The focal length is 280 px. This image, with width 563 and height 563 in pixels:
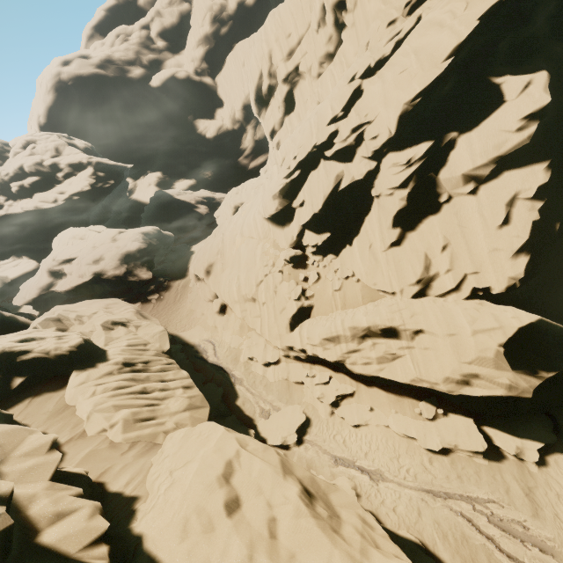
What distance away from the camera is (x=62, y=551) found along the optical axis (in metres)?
5.86

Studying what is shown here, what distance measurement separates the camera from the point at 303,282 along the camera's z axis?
1916cm

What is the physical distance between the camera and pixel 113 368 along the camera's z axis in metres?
14.5

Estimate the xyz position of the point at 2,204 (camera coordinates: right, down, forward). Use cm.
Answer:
(-4945, -1363, 4984)

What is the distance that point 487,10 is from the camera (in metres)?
10.8

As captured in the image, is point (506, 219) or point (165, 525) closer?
point (165, 525)

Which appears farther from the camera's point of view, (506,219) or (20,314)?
(20,314)

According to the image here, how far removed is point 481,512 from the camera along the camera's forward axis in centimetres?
1049

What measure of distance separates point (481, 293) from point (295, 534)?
12324mm

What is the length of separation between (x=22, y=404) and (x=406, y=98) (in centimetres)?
2161

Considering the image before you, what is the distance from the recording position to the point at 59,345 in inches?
569

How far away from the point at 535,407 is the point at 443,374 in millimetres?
4336

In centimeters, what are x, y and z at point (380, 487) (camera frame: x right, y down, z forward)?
(414, 862, 1177)

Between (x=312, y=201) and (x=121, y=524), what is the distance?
17.2 metres

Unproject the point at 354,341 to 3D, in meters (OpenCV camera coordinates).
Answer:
(3.91, 3.21, 14.98)

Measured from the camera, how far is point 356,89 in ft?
54.2

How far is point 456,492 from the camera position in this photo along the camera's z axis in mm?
11148

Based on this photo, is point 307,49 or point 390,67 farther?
point 307,49

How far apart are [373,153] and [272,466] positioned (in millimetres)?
15226

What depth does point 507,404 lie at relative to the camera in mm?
12258

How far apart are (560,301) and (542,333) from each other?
304 centimetres

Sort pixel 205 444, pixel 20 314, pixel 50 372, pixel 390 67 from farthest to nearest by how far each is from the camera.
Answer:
pixel 20 314
pixel 390 67
pixel 50 372
pixel 205 444

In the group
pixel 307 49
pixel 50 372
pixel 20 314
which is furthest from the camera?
pixel 307 49
